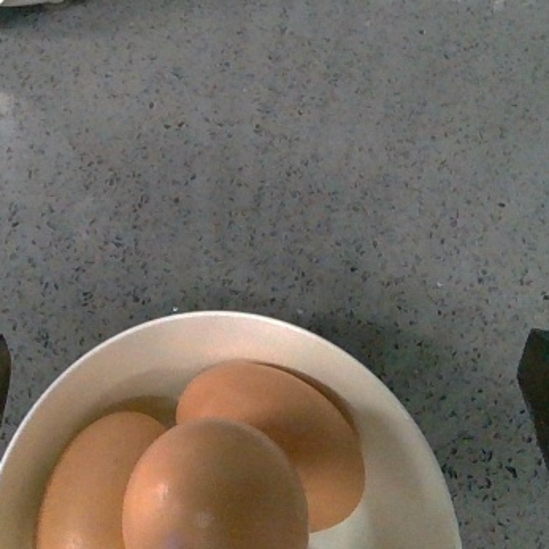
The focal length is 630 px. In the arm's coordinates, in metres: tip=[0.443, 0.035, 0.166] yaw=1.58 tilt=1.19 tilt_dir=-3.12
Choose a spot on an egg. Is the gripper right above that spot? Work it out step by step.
Egg: pixel (214, 503)
Where the gripper would land: (240, 434)
Gap right in the picture ≈ -0.005 m
Gap up in the picture ≈ -0.014 m
Picture right, in the arm's axes = (cos(yaw), sin(yaw)) = (cos(1.58), sin(1.58)) = (-0.009, 1.000)
Picture up, in the arm's axes = (-sin(yaw), cos(yaw)) = (-1.000, -0.009)
Move = gap right × picture right + gap up × picture up = -0.005 × (-0.009, 1.000) + (-0.014) × (-1.000, -0.009) = (0.014, -0.005) m
New position = tip + move = (0.443, 0.035) + (0.014, -0.005) = (0.457, 0.030) m
Length of the move = √(0.014² + (-0.005)²) = 0.015 m
Lined up (within 0.02 m)? 0.015 < 0.02, so yes
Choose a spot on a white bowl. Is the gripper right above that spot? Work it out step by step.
White bowl: pixel (389, 422)
Where the gripper would land: (240, 434)
Gap right in the picture ≈ 0.041 m
Gap up in the picture ≈ 0.015 m
Picture right, in the arm's axes = (cos(yaw), sin(yaw)) = (cos(1.58), sin(1.58)) = (-0.009, 1.000)
Picture up, in the arm's axes = (-sin(yaw), cos(yaw)) = (-1.000, -0.009)
Move = gap right × picture right + gap up × picture up = 0.041 × (-0.009, 1.000) + 0.015 × (-1.000, -0.009) = (-0.015, 0.041) m
New position = tip + move = (0.443, 0.035) + (-0.015, 0.041) = (0.428, 0.076) m
Length of the move = √((-0.015)² + 0.041²) = 0.044 m
Lined up (within 0.02 m)? 0.044 ≥ 0.02, so no
